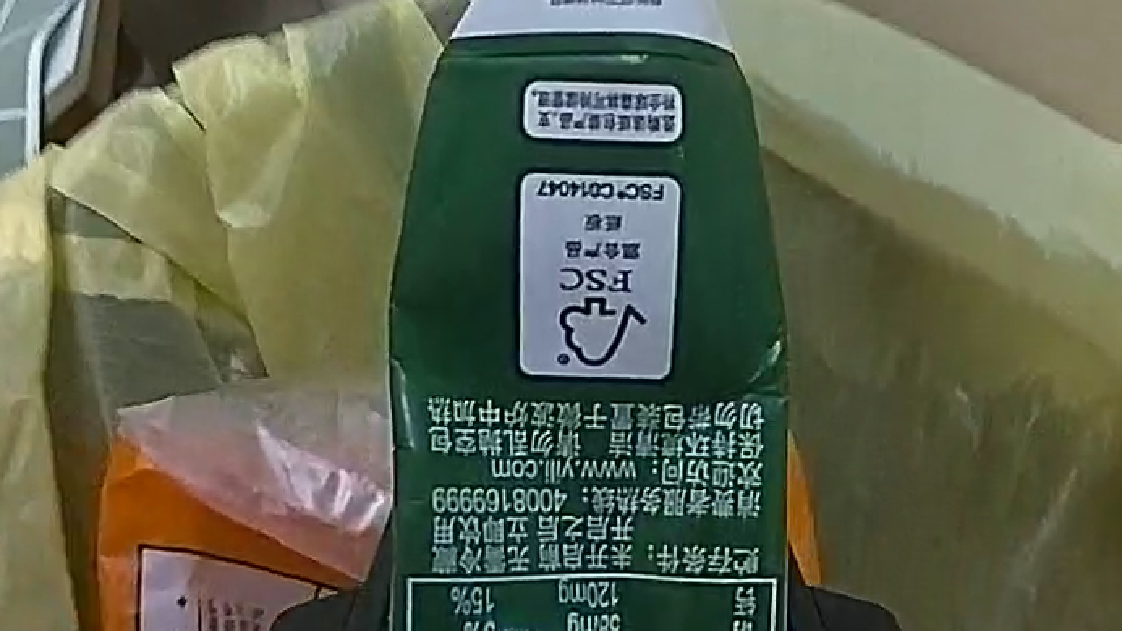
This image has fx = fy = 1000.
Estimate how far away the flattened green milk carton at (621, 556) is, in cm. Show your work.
Physical size ≈ 3.5 cm
Edges: (392, 555), (784, 558)
Size in pixels = sqrt((784 - 392)^2 + (558 - 555)^2) = 392 px
Depth = focal length * physical size / size in pixels = 1000 * 3.5 / 392 = 8.9 cm
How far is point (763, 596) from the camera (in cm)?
8.5
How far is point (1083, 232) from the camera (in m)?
0.131
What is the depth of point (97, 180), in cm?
12.6
